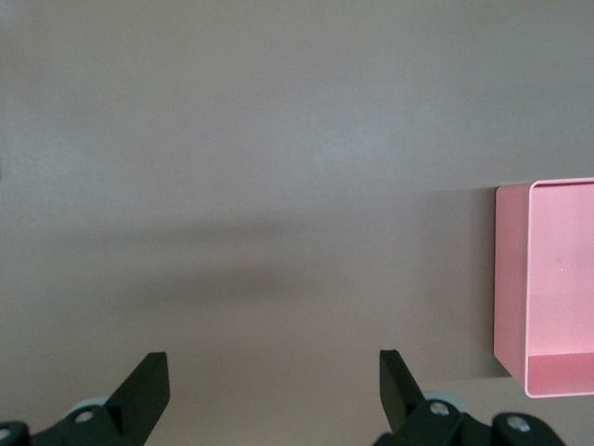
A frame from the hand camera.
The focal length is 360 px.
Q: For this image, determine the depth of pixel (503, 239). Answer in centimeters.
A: 57.0 cm.
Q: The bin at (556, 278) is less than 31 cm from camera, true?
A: No.
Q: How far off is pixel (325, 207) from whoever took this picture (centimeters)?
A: 58.6 cm.
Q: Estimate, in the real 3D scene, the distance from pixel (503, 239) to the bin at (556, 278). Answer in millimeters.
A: 133 mm.
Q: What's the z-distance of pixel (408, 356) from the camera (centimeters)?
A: 61.8 cm.
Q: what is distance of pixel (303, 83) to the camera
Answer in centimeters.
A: 56.2 cm.
